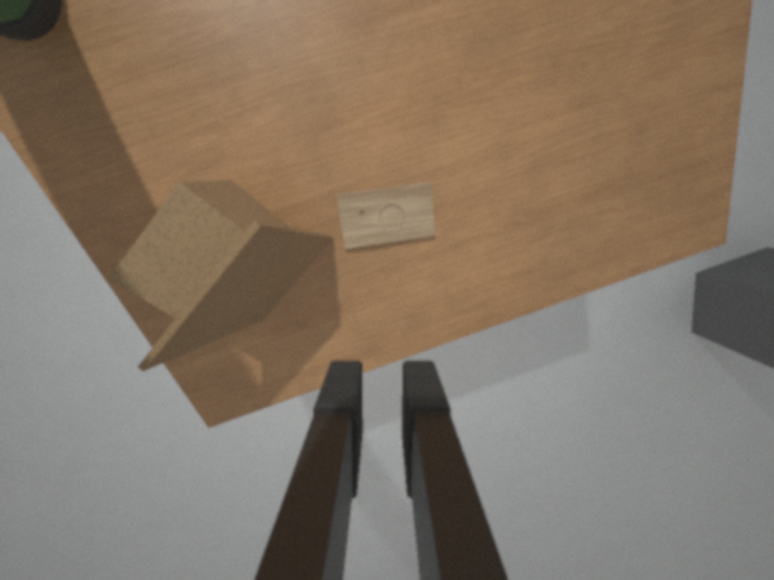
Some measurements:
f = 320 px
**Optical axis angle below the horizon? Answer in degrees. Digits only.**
68

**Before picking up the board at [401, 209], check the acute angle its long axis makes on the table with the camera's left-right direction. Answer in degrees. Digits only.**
7

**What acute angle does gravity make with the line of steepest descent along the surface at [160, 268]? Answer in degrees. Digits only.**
90

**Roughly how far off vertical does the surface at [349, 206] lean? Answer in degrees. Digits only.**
90

